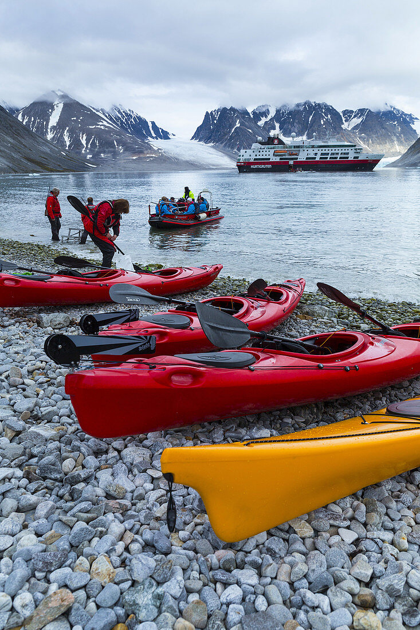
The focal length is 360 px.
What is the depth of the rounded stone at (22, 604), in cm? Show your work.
Endpoints: (15, 595), (33, 611)
Actual size ≈ 9.9 cm
Size in the image = √((33 - 15)² + (611 - 595)²) = 24 px
Distance from the camera = focal length × actual size / size in the image = 360 × 9.9 / 24 = 148.5 cm
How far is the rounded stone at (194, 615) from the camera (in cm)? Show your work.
Endpoints: (196, 599), (196, 627)
Actual size ≈ 12.3 cm
Size in the image = 627 - 599 = 28 px
Distance from the camera = focal length × actual size / size in the image = 360 × 12.3 / 28 = 158.1 cm
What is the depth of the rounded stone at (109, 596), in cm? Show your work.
Endpoints: (117, 585), (100, 606)
Actual size ≈ 12.3 cm
Size in the image = √((117 - 100)² + (606 - 585)²) = 27 px
Distance from the camera = focal length × actual size / size in the image = 360 × 12.3 / 27 = 164.0 cm
